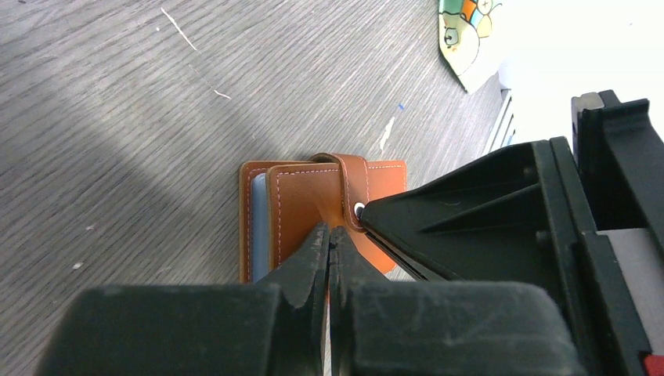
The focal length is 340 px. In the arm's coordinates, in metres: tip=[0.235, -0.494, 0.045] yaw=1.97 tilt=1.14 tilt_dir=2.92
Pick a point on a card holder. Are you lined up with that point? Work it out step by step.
Card holder: pixel (316, 187)
Spot straight below the gripper: (326, 230)
Error right in the picture ~ -0.004 m
Error up in the picture ~ 0.019 m
Picture right, in the arm's axes = (cos(yaw), sin(yaw)) = (cos(1.97), sin(1.97)) = (-0.389, 0.921)
Picture up, in the arm's axes = (-sin(yaw), cos(yaw)) = (-0.921, -0.389)
Move = error right * picture right + error up * picture up = -0.004 * (-0.389, 0.921) + 0.019 * (-0.921, -0.389) = (-0.016, -0.011) m
New position = tip + move = (0.235, -0.494) + (-0.016, -0.011) = (0.219, -0.505) m
Distance to move = sqrt((-0.016)**2 + (-0.011)**2) = 0.019 m
Lined up (within 0.02 m)? 0.019 < 0.02, so yes
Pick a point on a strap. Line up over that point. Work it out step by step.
Strap: pixel (351, 162)
Spot straight below the gripper: (326, 230)
Error right in the picture ~ 0.018 m
Error up in the picture ~ 0.030 m
Picture right, in the arm's axes = (cos(yaw), sin(yaw)) = (cos(1.97), sin(1.97)) = (-0.389, 0.921)
Picture up, in the arm's axes = (-sin(yaw), cos(yaw)) = (-0.921, -0.389)
Move = error right * picture right + error up * picture up = 0.018 * (-0.389, 0.921) + 0.030 * (-0.921, -0.389) = (-0.035, 0.005) m
New position = tip + move = (0.235, -0.494) + (-0.035, 0.005) = (0.200, -0.489) m
Distance to move = sqrt((-0.035)**2 + 0.005**2) = 0.035 m
Already lined up (within 0.02 m)? 0.035 >= 0.02, so no
